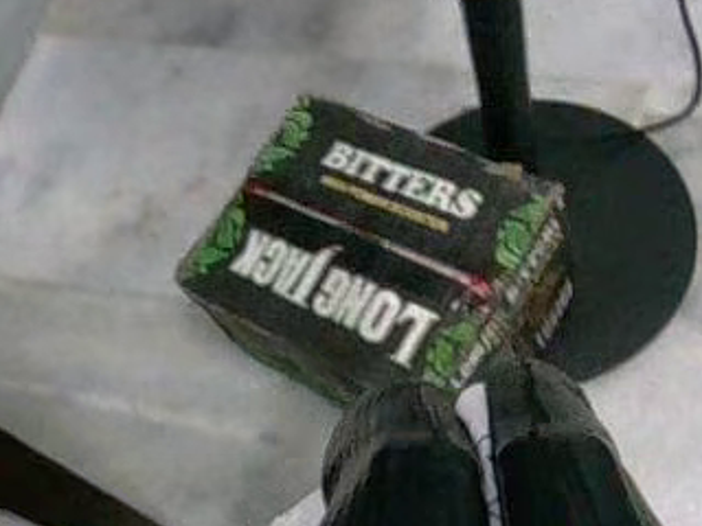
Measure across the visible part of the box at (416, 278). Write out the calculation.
Actual size ~ 26.1 cm
Edges: (221, 211), (553, 326)
Apparent size = sqrt((553 - 221)**2 + (326 - 211)**2) = 351 px
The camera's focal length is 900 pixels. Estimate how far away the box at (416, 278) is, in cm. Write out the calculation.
Depth = focal length * actual size / apparent size = 900 * 26.1 / 351 = 66.9 cm
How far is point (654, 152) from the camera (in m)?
0.760
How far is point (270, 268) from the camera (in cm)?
63.4
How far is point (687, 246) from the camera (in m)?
0.723
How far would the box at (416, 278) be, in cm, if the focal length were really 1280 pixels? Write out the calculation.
Depth = focal length * actual size / apparent size = 1280 * 26.1 / 351 = 95.2 cm
